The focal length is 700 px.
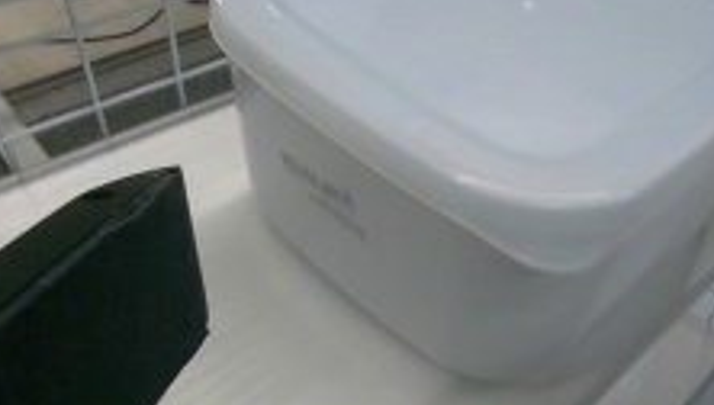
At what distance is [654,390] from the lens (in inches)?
14.50

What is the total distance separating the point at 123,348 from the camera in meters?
0.078

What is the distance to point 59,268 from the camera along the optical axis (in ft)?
0.226

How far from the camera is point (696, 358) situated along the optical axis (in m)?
0.383

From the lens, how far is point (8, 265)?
70 millimetres

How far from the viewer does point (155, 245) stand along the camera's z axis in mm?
84

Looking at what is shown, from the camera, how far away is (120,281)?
7.7 centimetres

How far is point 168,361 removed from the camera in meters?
0.086
